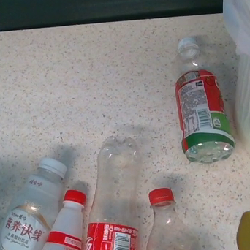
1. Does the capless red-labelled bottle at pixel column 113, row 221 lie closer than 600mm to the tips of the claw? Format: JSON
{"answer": true}
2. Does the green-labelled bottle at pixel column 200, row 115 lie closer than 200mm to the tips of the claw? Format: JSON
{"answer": false}
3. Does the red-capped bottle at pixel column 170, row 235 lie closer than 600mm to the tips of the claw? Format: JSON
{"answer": true}
